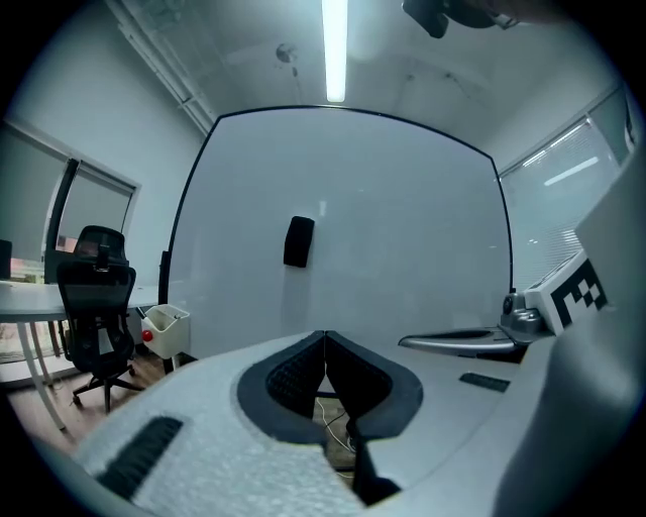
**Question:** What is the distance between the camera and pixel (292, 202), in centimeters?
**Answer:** 35.8 centimeters.

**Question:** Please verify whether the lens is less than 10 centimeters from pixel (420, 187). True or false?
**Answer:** False.

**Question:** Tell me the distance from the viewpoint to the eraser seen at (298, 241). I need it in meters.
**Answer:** 0.317 meters.

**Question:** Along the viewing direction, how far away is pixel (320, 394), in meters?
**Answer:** 0.306 meters.

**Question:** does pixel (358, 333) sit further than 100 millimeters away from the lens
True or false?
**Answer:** True.

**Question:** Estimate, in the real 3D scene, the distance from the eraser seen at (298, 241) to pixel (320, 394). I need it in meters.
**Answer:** 0.380 meters.

